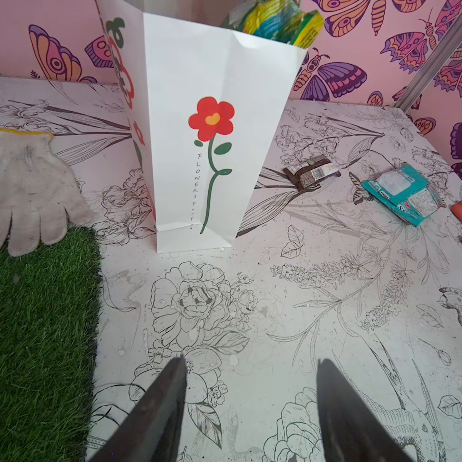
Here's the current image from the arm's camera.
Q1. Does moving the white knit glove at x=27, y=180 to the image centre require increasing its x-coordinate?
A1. yes

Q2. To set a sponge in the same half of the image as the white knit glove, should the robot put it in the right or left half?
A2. left

